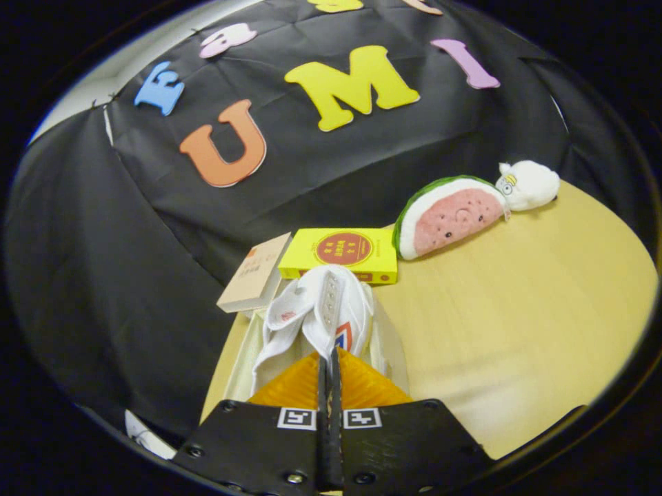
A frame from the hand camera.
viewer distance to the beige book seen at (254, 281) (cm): 48
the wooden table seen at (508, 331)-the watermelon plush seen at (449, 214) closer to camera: wooden table
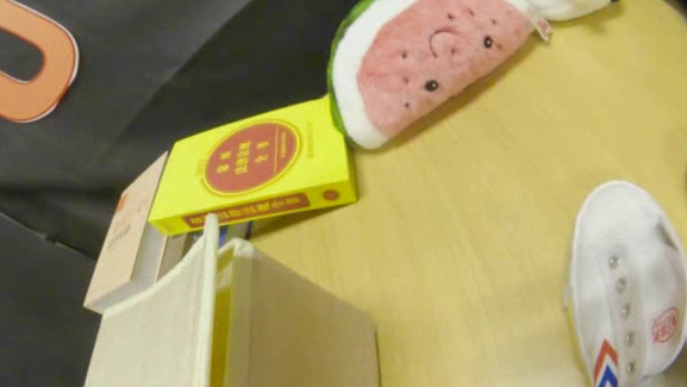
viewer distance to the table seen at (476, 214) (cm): 33
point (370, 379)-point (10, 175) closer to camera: point (370, 379)
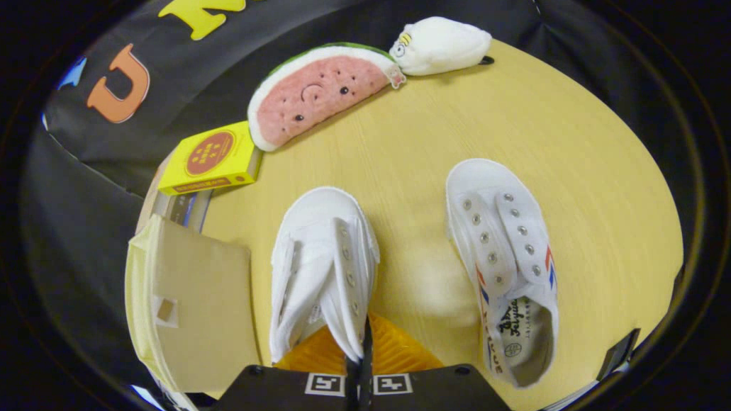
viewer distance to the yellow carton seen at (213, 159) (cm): 38
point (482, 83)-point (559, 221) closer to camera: point (559, 221)
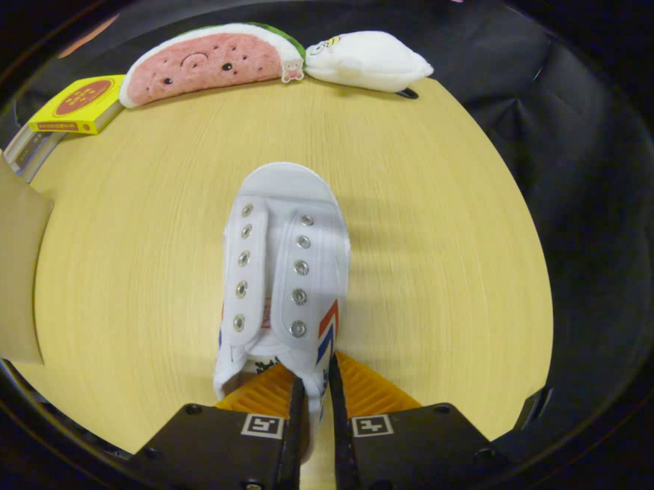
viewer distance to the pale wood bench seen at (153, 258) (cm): 16
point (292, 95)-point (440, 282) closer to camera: point (440, 282)
